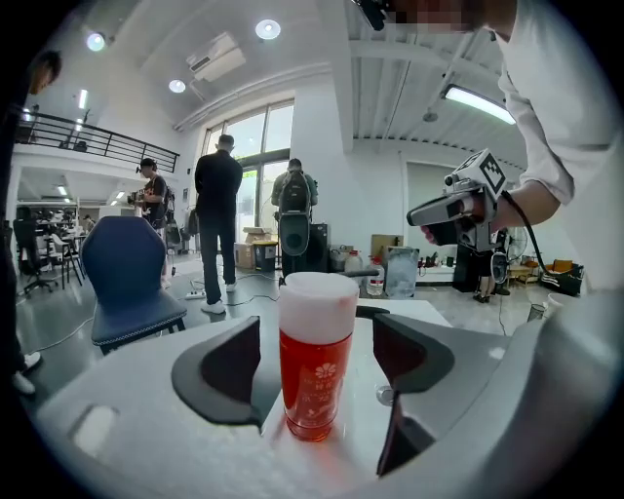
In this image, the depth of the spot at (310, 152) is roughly 9.3 ft.
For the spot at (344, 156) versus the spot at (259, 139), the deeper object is the spot at (259, 139).
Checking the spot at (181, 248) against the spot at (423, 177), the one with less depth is the spot at (423, 177).
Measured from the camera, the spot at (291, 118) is 10.0 ft away.
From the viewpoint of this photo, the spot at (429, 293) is 7.4 ft away.
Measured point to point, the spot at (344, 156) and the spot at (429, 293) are 10.4 ft apart.
